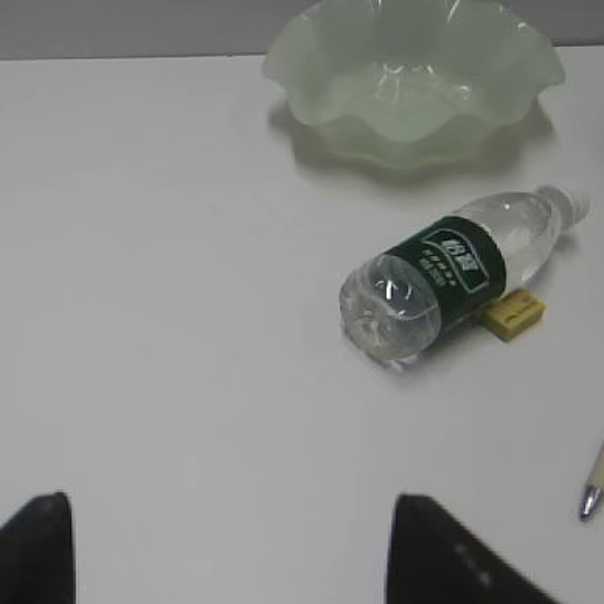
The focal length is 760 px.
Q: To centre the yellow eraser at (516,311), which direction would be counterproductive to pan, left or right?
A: left
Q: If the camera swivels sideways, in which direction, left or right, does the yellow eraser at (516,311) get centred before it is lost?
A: right
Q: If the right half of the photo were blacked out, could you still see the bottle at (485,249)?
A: no
